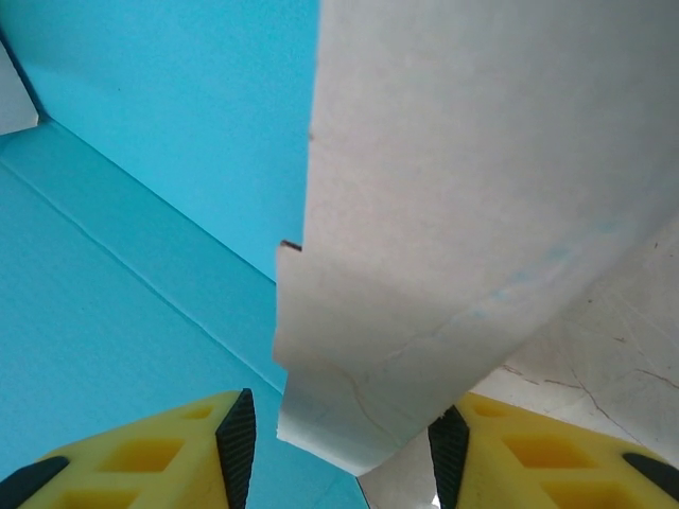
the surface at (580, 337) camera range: 122 mm
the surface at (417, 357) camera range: 68 mm
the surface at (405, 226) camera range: 54 mm
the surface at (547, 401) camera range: 125 mm
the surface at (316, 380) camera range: 87 mm
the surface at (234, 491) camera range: 78 mm
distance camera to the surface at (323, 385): 88 mm
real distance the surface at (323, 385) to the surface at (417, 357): 27 mm
